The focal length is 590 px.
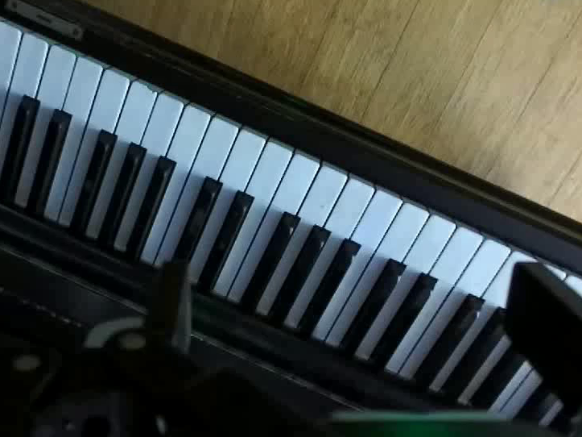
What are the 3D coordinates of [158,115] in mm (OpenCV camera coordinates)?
(-108, -83, 471)

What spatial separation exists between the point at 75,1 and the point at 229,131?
17.0cm

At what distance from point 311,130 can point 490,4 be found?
2.857 ft

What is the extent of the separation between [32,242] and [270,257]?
0.671ft

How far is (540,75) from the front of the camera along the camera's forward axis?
1.223 meters

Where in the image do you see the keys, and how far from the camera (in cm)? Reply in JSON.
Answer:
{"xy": [237, 171], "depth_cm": 48.1}

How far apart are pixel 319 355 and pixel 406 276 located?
101mm

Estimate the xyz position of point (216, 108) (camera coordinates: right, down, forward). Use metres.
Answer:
(-0.059, -0.088, 0.468)

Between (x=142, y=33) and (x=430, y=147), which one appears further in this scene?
(x=430, y=147)

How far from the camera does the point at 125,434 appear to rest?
113 millimetres

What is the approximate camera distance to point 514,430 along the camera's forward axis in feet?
0.322

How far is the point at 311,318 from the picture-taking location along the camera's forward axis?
521 mm

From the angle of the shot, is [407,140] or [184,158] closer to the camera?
[184,158]

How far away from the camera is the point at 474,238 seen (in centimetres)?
48.5

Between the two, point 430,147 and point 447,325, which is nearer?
point 447,325

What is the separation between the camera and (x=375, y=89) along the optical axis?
4.045 ft

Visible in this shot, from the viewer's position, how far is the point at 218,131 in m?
0.471

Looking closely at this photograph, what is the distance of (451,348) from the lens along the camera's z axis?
517mm
